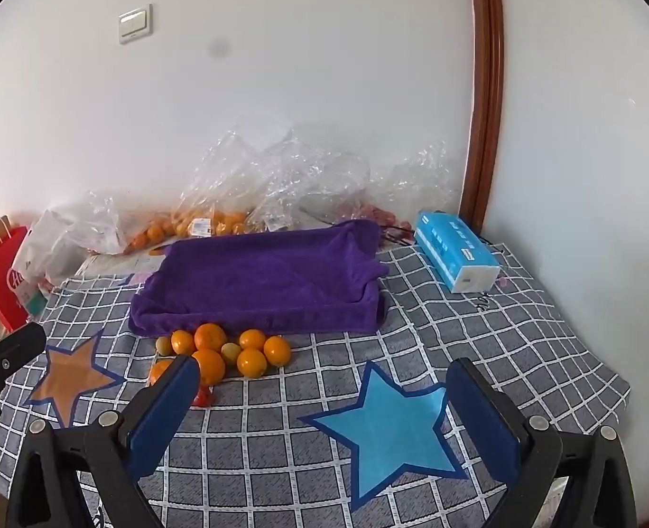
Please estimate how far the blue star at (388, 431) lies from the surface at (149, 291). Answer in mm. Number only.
369
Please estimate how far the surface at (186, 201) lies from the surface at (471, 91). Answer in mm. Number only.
706
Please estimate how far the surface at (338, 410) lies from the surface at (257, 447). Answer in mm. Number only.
92
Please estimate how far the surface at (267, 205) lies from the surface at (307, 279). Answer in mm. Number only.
181
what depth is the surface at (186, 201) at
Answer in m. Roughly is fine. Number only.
0.56
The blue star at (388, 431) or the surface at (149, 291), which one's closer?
blue star at (388, 431)
